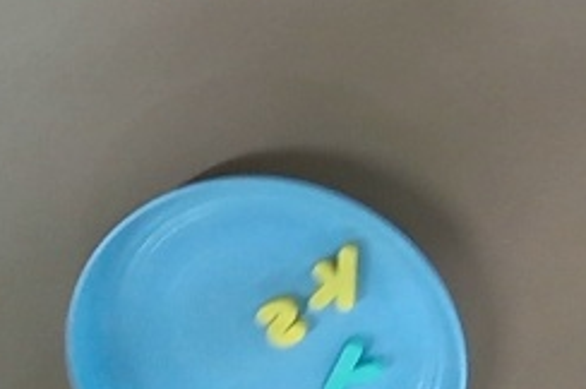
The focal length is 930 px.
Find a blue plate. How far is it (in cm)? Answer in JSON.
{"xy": [270, 366], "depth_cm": 47.5}
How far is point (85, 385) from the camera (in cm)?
46.6
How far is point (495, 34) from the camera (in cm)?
42.1
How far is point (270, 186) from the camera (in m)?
0.431
